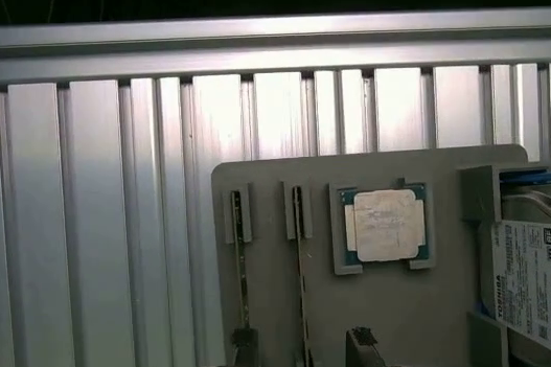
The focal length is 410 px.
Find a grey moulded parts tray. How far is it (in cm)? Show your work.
Location: (415, 301)
Edges: (223, 311), (478, 294)
Apparent span = sqrt((478 - 223)^2 + (311 - 294)^2) = 256 px
Real span ≈ 16.6 cm
Distance = focal length * real span / apparent span = 410 * 16.6 / 256 = 26.6 cm
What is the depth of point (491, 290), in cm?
24.7
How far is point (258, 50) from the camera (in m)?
0.268
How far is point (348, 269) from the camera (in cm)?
25.5
